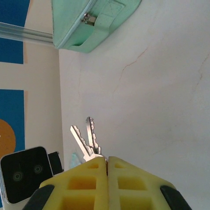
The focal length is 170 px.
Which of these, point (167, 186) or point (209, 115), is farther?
point (209, 115)

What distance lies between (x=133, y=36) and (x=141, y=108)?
13.3 centimetres

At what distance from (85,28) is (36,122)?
0.47 meters

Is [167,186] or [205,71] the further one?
[205,71]

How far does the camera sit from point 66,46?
41.5 cm

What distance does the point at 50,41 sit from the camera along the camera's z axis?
757 mm

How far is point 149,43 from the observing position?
0.28m

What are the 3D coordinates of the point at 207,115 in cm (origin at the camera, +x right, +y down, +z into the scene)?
(12.1, 1.3, 20.2)

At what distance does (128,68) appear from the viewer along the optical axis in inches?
12.85

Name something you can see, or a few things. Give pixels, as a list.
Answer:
- key (92, 139)

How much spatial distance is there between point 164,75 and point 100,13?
160 millimetres

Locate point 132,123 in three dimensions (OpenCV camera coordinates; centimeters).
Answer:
(5.1, 3.4, 31.6)

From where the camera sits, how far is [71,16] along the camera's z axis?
33.9 centimetres

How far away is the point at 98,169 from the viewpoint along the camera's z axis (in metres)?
0.08

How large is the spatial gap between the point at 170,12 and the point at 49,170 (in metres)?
0.26

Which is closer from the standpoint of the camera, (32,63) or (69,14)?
(69,14)

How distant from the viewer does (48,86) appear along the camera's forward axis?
73.6 cm

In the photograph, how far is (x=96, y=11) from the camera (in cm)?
29.6
